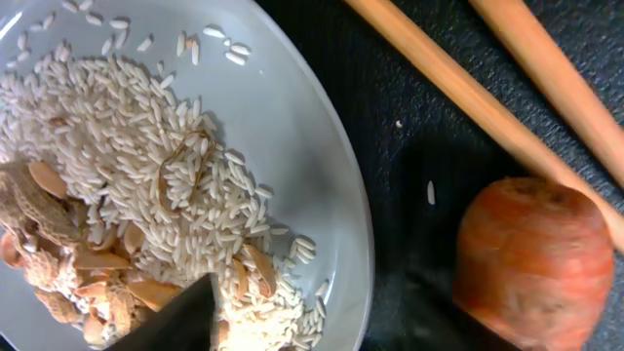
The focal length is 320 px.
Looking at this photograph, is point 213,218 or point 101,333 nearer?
point 213,218

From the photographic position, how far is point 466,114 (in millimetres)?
86

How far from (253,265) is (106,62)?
0.086 m

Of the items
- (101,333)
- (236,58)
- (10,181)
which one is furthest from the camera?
(101,333)

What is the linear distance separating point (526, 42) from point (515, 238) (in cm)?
4.6

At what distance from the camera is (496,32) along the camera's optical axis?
7.7 cm

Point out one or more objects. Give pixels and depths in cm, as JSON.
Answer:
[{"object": "carrot", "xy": [536, 258], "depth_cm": 6.7}, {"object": "chopsticks", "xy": [458, 93], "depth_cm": 8.2}]

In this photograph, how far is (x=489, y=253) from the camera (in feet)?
0.241

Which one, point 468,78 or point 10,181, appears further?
point 10,181

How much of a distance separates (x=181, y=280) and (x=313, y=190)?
0.185 feet

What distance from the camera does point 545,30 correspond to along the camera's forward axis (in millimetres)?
74

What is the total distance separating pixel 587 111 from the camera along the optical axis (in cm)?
7.5

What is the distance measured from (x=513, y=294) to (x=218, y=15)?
10.6cm

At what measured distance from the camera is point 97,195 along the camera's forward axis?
0.107m

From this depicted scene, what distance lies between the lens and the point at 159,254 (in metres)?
0.108

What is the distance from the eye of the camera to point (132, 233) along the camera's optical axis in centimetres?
10.9

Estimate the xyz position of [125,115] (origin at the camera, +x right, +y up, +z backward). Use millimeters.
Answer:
(-64, 21, -107)

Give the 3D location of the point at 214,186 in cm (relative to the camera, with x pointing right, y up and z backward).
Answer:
(-3.3, -0.4, -10.6)
